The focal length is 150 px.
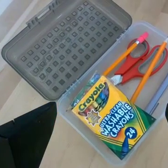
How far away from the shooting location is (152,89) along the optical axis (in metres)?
0.252

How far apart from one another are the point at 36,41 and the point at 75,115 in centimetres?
18.1

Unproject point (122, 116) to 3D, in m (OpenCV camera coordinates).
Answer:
(0.052, 0.044, 0.199)

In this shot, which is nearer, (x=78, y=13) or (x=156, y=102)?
(x=156, y=102)

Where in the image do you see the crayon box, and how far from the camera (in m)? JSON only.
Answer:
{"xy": [109, 119], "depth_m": 0.204}

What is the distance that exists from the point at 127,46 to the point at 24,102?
0.220 m

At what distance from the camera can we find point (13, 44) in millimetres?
283

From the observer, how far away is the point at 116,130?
0.199 metres

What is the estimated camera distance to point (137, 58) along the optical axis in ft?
0.875

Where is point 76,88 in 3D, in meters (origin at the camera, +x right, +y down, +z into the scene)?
(-0.012, 0.007, 0.252)

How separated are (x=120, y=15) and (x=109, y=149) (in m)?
0.248

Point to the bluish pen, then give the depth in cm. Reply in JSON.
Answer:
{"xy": [162, 88], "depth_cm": 24.5}

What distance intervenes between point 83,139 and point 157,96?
0.460 feet

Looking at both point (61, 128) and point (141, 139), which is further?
point (61, 128)

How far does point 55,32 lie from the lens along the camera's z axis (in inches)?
12.63

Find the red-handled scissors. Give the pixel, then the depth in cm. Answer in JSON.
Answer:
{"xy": [135, 63], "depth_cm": 26.7}

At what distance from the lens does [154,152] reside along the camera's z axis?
0.732 ft

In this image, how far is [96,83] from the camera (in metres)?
0.227

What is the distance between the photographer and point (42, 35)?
1.049 ft

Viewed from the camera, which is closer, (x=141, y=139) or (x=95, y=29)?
(x=141, y=139)
